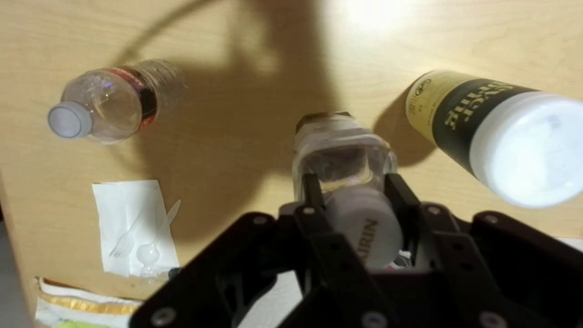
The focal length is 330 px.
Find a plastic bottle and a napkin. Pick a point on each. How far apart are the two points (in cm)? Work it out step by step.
Plastic bottle: at (116, 98), depth ≈ 28.0 cm
Napkin: at (122, 197), depth ≈ 49.1 cm
Gap in the image plane ≈ 14.6 cm
Depth gap = 49.1 - 28.0 = 21.1 cm
Straight-line distance = √(gap in the image plane² + depth gap²) = √(14.6² + 21.1²) = 25.7 cm
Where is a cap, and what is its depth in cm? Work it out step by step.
Position in the image: (69, 115)
Opposite edges: (70, 101), (70, 138)
Size in the image = 138 - 101 = 37 px
Real size ≈ 2.7 cm
Distance = focal length × real size / size in the image = 330 × 2.7 / 37 = 24.1 cm
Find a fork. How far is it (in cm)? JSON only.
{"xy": [124, 246], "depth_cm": 51.9}
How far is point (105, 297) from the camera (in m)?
0.56
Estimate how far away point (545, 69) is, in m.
0.42
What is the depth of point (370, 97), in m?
0.43
